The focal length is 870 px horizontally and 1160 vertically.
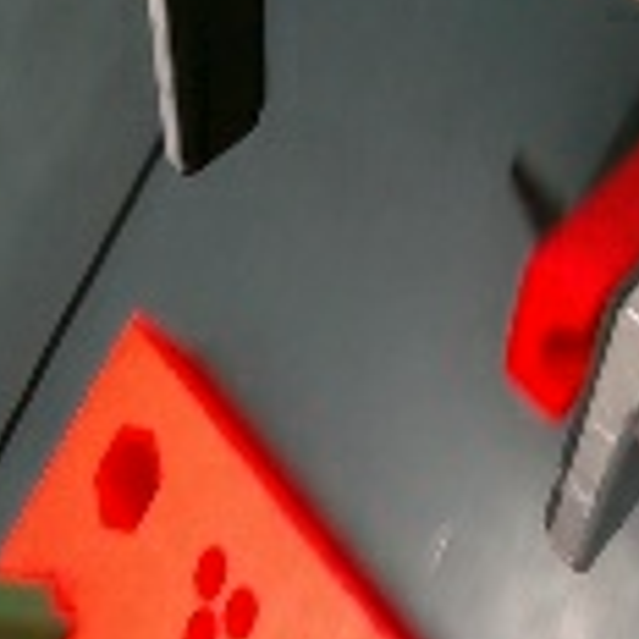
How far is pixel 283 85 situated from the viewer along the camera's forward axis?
46.2 centimetres

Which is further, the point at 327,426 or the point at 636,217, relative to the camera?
the point at 327,426

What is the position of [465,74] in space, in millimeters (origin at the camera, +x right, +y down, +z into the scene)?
(68, -85, 417)

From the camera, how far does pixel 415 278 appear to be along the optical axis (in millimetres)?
405

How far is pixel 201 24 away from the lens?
0.16 m

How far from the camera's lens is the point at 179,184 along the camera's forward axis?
0.48 m

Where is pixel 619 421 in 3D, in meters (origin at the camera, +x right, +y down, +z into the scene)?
(0.039, 0.010, 0.112)

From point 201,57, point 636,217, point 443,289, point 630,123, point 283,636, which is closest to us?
point 201,57

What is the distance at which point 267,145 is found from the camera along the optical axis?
1.505 feet

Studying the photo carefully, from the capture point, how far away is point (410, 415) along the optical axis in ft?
1.28

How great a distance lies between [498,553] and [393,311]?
99 millimetres

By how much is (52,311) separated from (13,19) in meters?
0.11

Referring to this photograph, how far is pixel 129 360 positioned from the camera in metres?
0.40

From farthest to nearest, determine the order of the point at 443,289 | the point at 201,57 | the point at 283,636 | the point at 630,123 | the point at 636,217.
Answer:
the point at 443,289 → the point at 630,123 → the point at 283,636 → the point at 636,217 → the point at 201,57

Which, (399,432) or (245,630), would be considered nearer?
(245,630)

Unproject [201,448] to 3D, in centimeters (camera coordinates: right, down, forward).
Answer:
(-5.1, 4.3, 37.5)

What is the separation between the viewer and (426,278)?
1.320ft

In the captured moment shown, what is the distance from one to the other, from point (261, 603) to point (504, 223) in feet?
0.54

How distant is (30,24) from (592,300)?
12.94 inches

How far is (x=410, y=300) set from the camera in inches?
15.90

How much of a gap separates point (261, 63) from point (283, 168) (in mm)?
275

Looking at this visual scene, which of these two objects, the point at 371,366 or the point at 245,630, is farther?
the point at 371,366

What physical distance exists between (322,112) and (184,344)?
11.3cm
